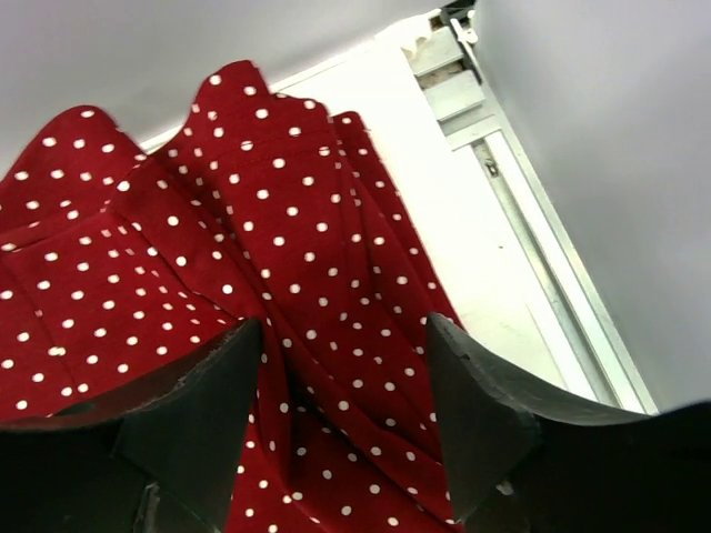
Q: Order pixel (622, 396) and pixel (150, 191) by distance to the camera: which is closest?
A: Pixel (150, 191)
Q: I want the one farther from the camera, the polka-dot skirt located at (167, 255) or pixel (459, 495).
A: The polka-dot skirt located at (167, 255)
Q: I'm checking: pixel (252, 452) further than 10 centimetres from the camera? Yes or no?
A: Yes
